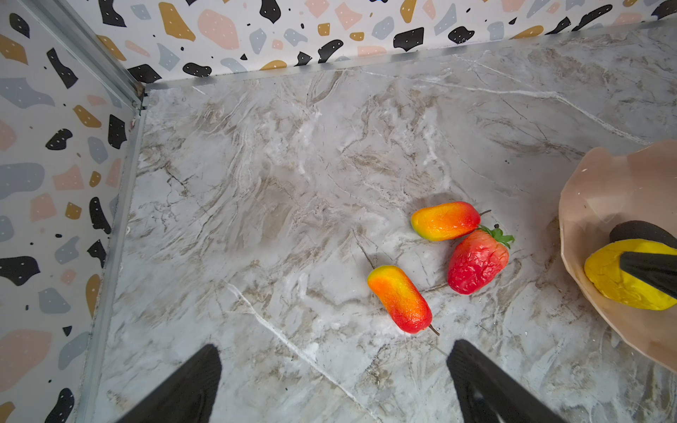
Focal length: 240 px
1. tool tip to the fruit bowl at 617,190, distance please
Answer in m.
The fruit bowl at 617,190 is 0.431 m away.
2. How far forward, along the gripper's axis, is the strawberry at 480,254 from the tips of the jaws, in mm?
Looks like 163 mm.
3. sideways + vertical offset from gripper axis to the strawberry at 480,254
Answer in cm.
It's 16.9 cm right and 6.7 cm down in the gripper's frame.
